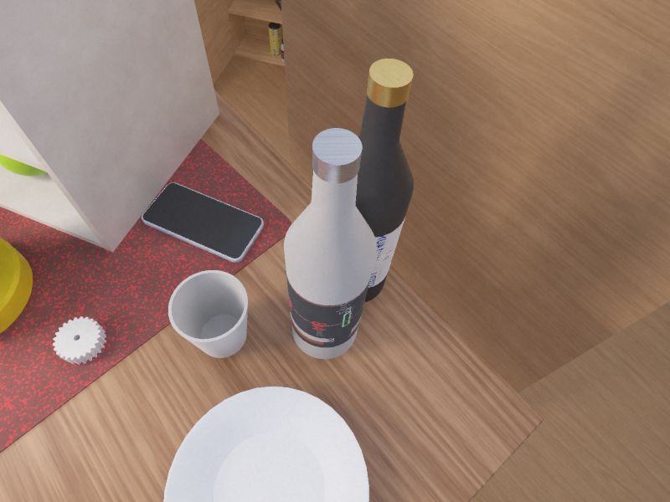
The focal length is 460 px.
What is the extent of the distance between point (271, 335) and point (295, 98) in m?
0.653

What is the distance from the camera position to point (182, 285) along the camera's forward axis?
45.8 centimetres

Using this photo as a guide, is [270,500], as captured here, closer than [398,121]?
No

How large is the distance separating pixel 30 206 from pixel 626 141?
28.00 inches

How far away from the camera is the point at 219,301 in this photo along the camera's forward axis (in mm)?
509

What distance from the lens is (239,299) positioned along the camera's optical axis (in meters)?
0.485

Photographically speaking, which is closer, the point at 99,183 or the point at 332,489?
the point at 332,489

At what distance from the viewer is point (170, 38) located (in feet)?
1.738

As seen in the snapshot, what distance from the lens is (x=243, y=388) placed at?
0.493 metres

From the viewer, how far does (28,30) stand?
0.364 metres

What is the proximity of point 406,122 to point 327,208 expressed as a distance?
50.1 centimetres

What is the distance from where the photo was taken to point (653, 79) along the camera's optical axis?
0.432 metres

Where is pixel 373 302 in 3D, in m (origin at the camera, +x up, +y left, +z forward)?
(-0.062, -0.046, 0.552)

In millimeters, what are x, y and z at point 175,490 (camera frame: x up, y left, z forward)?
(-223, 148, 423)

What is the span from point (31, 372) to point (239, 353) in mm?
221

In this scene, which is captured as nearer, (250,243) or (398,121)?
(398,121)

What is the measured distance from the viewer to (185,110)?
0.609 meters
